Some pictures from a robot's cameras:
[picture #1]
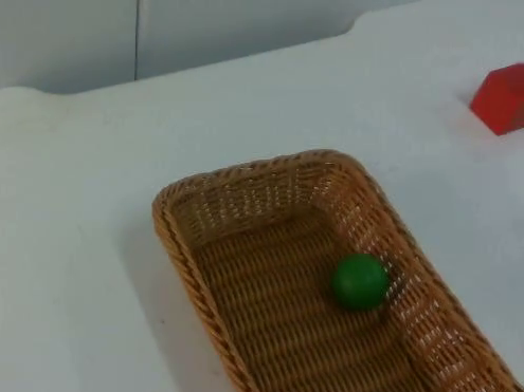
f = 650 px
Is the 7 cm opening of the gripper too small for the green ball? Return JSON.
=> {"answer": false}
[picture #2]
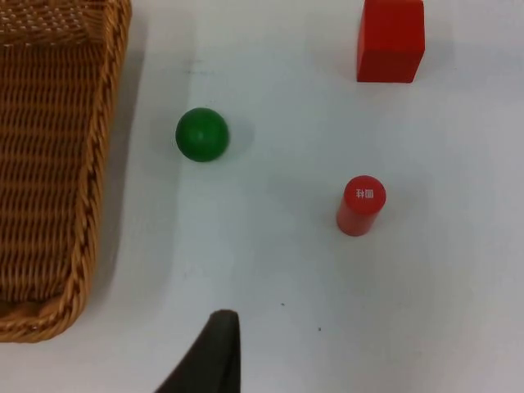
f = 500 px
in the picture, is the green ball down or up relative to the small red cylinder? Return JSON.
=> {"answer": "up"}
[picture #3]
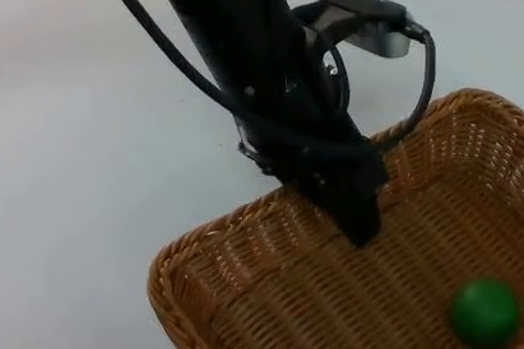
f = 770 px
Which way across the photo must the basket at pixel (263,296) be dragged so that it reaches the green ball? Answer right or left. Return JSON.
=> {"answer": "right"}
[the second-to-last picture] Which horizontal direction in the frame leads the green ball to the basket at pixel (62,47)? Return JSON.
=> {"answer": "left"}
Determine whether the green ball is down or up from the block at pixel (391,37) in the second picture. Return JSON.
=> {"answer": "down"}
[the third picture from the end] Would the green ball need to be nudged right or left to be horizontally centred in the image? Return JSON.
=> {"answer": "left"}
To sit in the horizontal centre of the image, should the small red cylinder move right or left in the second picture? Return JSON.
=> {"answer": "left"}
